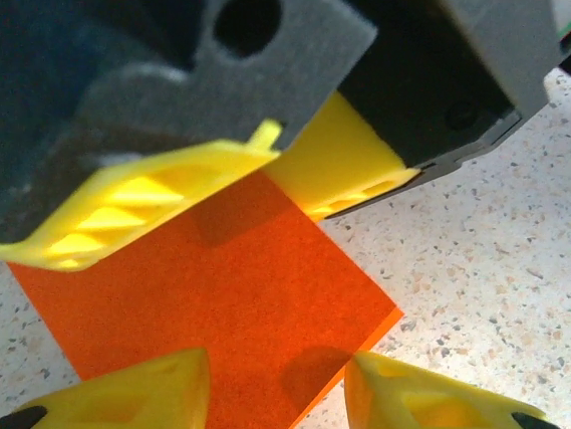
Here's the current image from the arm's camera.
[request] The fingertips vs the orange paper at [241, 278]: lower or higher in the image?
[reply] lower
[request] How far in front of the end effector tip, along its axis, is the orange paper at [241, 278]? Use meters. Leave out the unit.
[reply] 0.015
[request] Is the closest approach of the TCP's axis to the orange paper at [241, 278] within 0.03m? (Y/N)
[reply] Y
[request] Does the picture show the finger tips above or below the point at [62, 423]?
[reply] above
